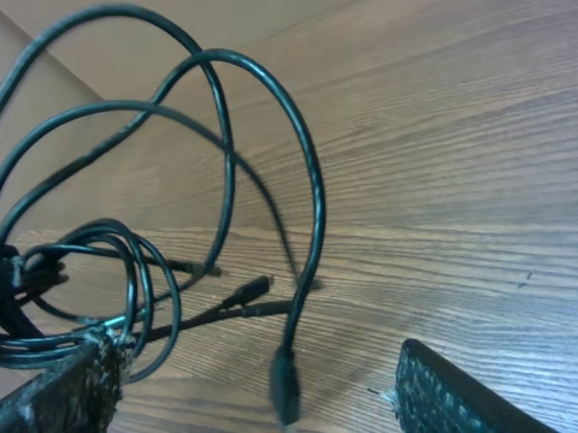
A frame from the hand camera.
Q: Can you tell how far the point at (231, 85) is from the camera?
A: ~64.2 cm
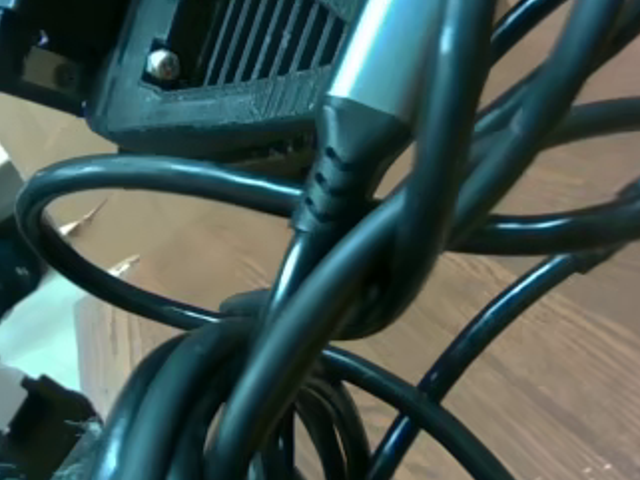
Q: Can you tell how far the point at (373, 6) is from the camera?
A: ~10.1 cm
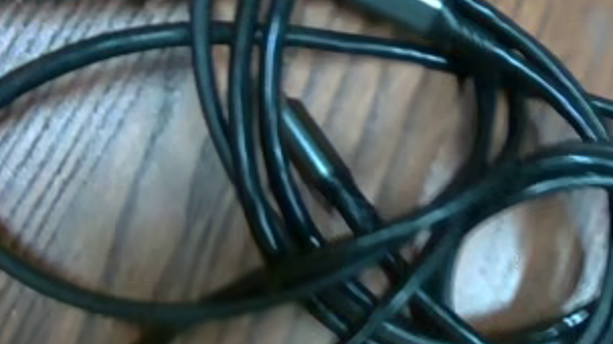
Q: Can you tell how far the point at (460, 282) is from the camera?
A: ~17.1 cm
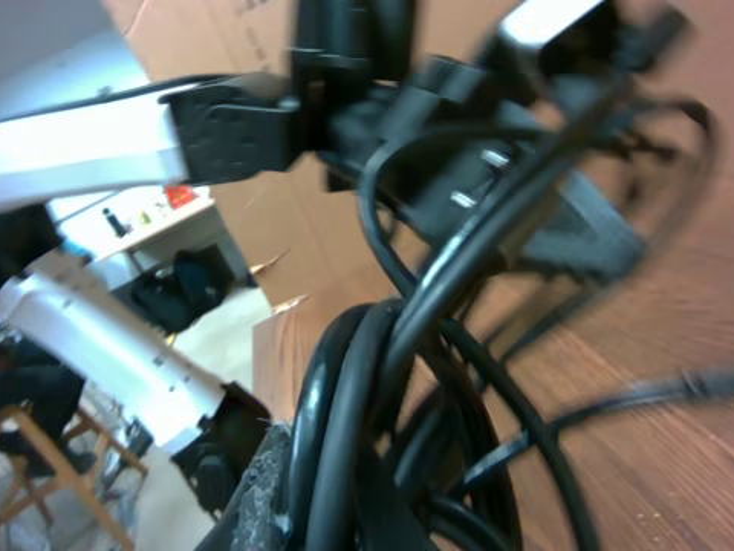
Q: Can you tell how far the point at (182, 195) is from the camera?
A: ~294.1 cm
